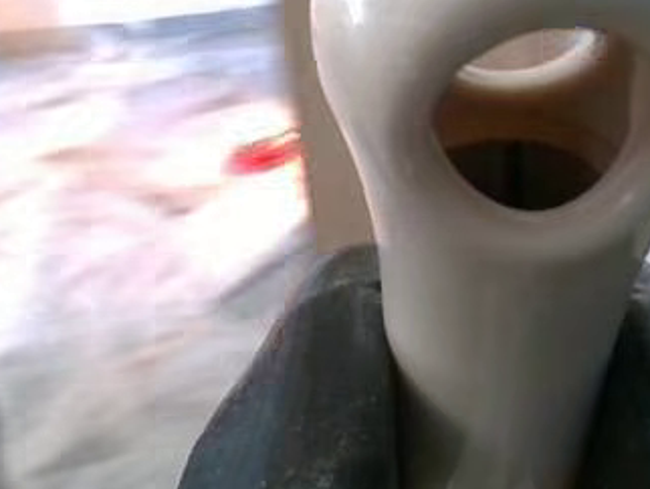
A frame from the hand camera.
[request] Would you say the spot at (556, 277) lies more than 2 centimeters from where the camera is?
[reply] Yes.
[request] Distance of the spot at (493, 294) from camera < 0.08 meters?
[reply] Yes.
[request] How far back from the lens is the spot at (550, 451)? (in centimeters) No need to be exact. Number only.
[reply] 7
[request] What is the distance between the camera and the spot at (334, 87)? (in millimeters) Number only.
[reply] 62
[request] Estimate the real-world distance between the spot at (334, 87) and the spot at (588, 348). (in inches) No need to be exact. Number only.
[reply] 1
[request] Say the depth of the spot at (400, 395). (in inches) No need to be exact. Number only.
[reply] 3
